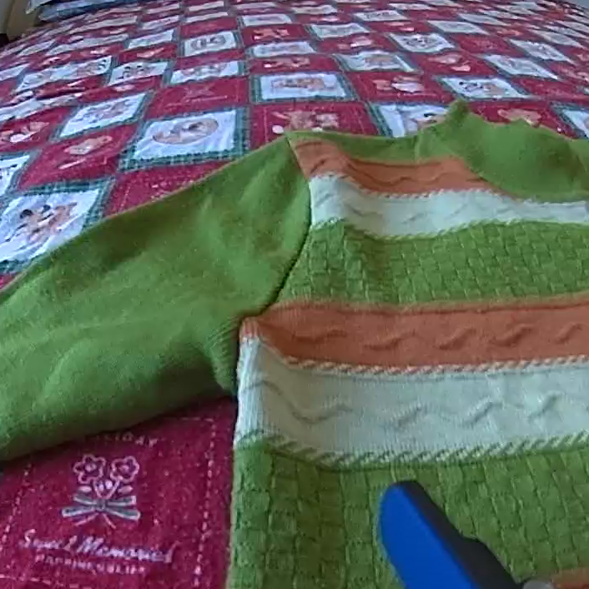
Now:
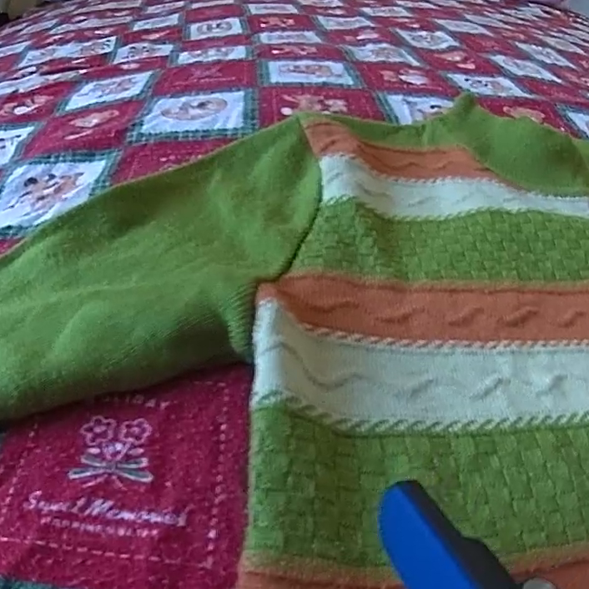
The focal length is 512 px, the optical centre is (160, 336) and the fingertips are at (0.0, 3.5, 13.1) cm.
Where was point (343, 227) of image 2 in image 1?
[331, 252]
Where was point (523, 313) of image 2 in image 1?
[517, 331]
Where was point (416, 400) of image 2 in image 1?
[404, 430]
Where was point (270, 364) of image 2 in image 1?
[252, 402]
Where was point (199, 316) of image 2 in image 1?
[183, 354]
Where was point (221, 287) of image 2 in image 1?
[206, 322]
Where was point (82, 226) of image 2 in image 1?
[74, 261]
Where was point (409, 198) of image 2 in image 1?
[400, 216]
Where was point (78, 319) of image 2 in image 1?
[68, 359]
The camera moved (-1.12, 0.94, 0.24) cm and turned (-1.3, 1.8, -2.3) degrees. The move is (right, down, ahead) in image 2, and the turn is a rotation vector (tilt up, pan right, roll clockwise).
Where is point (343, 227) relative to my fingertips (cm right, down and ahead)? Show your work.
Same point in image 1: (331, 252)
Lens distortion: too large to triangulate
Estimated depth ≈ 21.5 cm
Right of the camera ≈ 8.2 cm
Down from the camera ≈ -4.9 cm
Offset = (right, down, depth) - fingertips = (8.2, -4.9, 21.5) - (0.0, 3.5, 13.1) = (8.2, -8.4, 8.4) cm
Between the fingers? no
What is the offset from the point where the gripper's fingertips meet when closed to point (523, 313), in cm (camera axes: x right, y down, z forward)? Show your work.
Same point in image 1: (517, 331)
Lens distortion: too large to triangulate
Estimated depth ≈ 17.0 cm
Right of the camera ≈ 14.8 cm
Down from the camera ≈ -0.9 cm
Offset = (right, down, depth) - fingertips = (14.8, -0.9, 17.0) - (0.0, 3.5, 13.1) = (14.8, -4.4, 3.9) cm
Between the fingers? no
